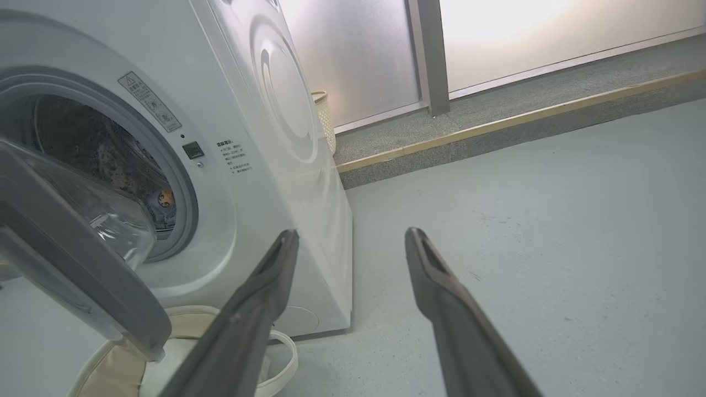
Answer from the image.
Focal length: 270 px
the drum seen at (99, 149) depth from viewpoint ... 71.5 cm
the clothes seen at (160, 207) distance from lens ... 55.3 cm
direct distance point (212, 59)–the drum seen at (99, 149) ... 65.7 cm
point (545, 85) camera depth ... 115.3 cm
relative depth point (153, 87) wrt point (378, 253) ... -46.5 cm
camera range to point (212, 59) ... 31.7 cm
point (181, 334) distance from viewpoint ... 55.9 cm
